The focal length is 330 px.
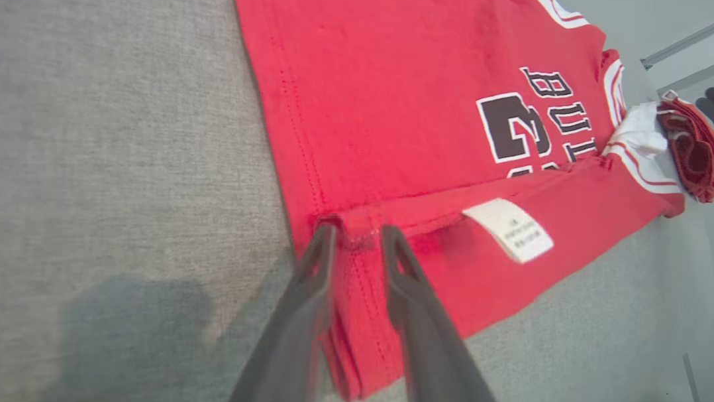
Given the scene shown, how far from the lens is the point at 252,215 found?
0.13 meters

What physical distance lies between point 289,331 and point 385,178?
105mm

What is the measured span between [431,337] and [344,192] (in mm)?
92

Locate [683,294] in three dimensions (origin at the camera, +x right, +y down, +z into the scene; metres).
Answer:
(0.383, 0.111, 0.367)

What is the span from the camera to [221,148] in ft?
0.42

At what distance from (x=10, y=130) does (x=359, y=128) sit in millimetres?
127

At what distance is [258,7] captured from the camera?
14.9cm

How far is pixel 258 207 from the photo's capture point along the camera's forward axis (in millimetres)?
131

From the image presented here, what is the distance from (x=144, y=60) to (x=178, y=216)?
0.06 m

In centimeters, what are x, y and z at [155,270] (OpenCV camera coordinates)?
(-6.8, 2.4, 11.2)

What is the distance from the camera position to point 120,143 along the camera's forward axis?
113mm

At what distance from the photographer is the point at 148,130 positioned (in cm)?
11.8

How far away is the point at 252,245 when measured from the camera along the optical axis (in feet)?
0.42

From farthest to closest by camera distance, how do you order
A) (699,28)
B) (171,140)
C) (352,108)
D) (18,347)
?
(699,28) > (352,108) > (171,140) > (18,347)

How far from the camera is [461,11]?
22.6 centimetres

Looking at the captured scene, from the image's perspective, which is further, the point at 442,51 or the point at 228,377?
the point at 442,51

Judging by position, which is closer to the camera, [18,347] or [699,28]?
[18,347]
